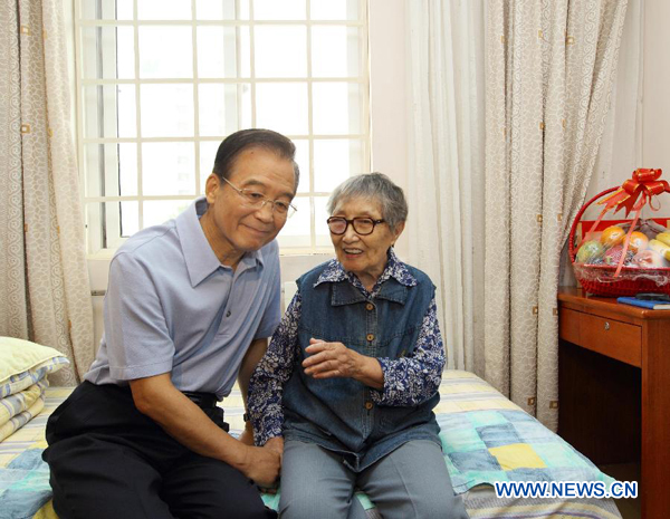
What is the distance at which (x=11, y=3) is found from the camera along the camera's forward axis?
221 centimetres

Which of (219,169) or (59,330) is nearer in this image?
(219,169)

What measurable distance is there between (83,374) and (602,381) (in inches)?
90.0

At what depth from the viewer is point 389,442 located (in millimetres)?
1363

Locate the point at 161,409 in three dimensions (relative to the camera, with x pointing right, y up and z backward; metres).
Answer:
(-0.39, -0.33, -1.20)

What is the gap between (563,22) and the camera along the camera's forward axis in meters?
2.28

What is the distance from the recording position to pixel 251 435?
154cm

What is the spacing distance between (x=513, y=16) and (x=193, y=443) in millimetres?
2120

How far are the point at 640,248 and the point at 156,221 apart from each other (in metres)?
2.12

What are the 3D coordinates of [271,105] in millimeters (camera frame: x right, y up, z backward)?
(-312, 763, -2676)

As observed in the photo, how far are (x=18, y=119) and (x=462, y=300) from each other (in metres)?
2.05

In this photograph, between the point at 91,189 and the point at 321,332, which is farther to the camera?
the point at 91,189

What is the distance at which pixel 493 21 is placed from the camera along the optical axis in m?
2.32

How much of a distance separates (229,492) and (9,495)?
58 cm

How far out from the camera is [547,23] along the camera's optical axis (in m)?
2.32

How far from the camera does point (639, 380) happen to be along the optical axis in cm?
240

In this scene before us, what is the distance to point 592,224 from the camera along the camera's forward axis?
2.32m

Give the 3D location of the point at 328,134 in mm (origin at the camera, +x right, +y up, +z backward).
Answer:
(-30, 618, -2670)

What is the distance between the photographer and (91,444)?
3.88 ft

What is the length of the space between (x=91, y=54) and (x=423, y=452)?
93.8 inches

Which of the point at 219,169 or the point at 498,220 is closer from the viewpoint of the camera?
the point at 219,169
